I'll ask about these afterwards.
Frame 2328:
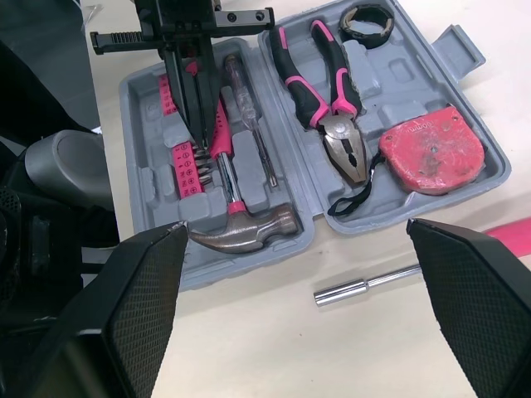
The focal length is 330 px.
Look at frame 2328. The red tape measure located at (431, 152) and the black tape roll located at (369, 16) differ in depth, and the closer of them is the red tape measure.
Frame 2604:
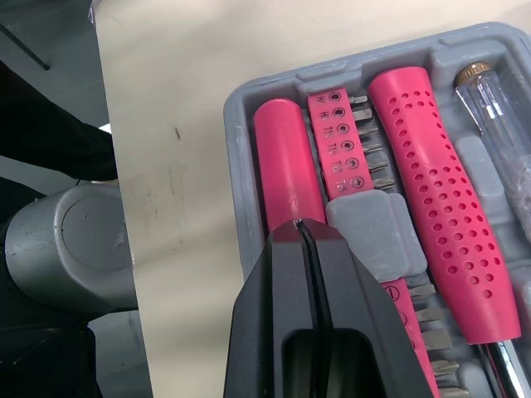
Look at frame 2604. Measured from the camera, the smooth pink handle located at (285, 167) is 117 mm away.
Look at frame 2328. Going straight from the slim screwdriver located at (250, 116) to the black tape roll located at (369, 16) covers 138 mm.
